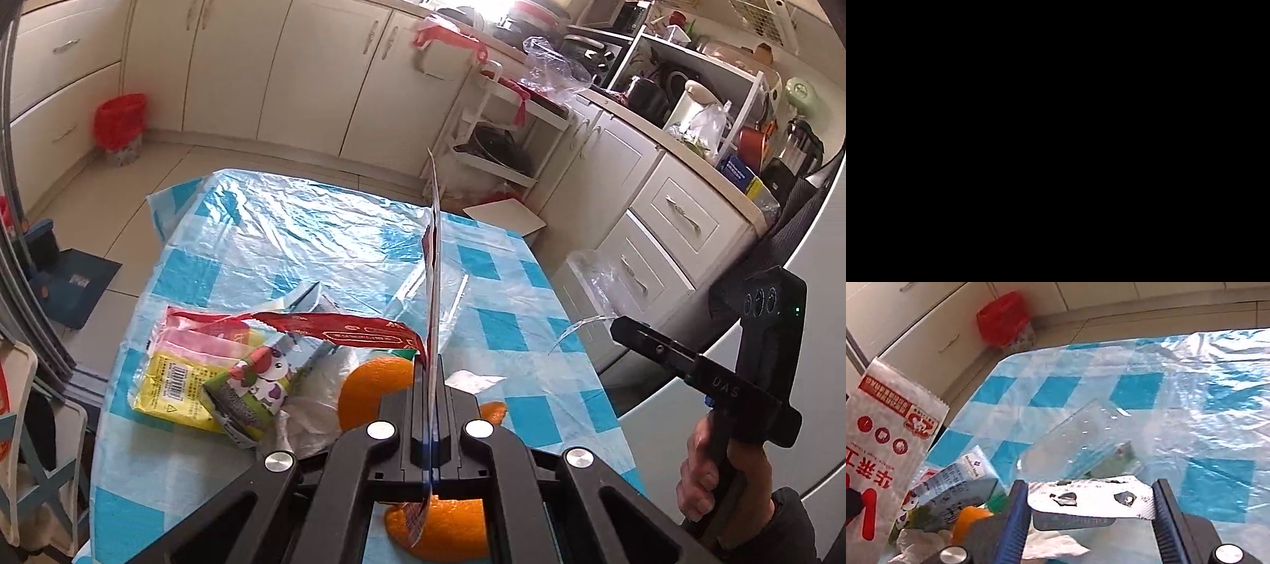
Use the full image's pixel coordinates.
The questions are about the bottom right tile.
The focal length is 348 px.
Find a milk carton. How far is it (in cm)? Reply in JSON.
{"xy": [962, 484], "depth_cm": 28.4}
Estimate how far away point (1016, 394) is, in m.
0.459
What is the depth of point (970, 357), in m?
1.561
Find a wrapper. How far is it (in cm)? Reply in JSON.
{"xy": [883, 456], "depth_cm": 19.7}
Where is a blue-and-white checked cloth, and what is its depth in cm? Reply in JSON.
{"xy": [1261, 479], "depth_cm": 23.4}
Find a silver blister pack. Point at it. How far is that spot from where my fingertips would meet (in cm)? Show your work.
Where the fingertips would meet: at (1093, 501), depth ≈ 12.9 cm
Silver blister pack: at (1091, 504), depth ≈ 11.3 cm
Forward = object depth - fingertip depth = 11.3 - 12.9 = -1.6 cm
Right of the fingertips ≈ -0.1 cm
Down from the fingertips ≈ -0.4 cm
Distance = √(forward² + right² + down²) = √((-1.6)² + (-0.1)² + (-0.4)²) = 1.7 cm
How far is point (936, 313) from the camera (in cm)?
138.2
